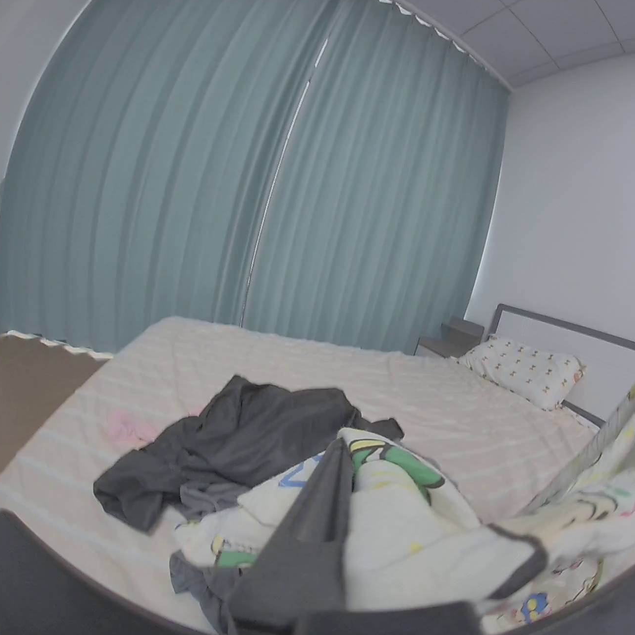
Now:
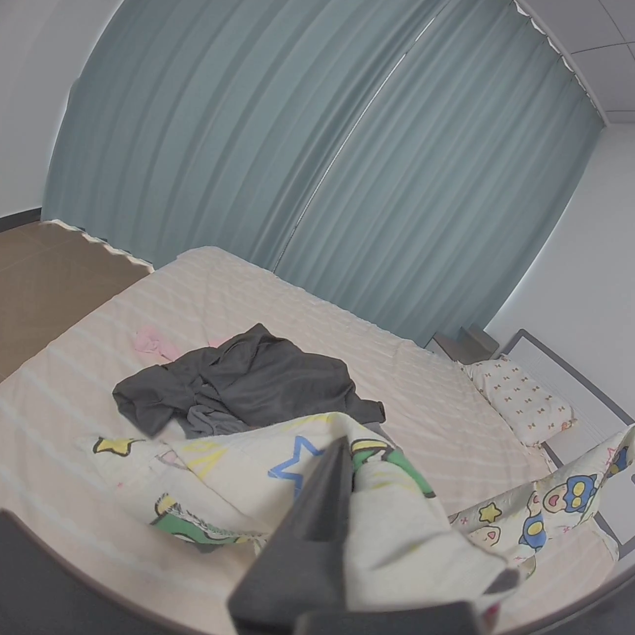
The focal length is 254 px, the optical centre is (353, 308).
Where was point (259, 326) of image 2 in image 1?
[236, 377]
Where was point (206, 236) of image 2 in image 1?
[163, 309]
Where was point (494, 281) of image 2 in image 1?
[457, 270]
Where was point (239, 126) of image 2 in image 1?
[169, 191]
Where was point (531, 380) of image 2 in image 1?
[527, 347]
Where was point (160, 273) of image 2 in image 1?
[122, 354]
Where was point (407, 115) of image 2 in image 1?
[327, 138]
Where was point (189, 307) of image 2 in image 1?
[159, 381]
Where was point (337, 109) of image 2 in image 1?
[260, 150]
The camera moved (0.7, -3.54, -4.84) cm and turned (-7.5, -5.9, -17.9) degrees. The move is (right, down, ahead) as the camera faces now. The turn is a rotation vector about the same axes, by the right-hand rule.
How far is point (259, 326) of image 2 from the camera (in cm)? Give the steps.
In image 1: (236, 377)
Lens distortion: too large to triangulate
Estimated depth ≈ 54.9 cm
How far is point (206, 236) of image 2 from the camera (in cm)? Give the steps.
In image 1: (163, 309)
Lens distortion: too large to triangulate
Estimated depth ≈ 130.8 cm
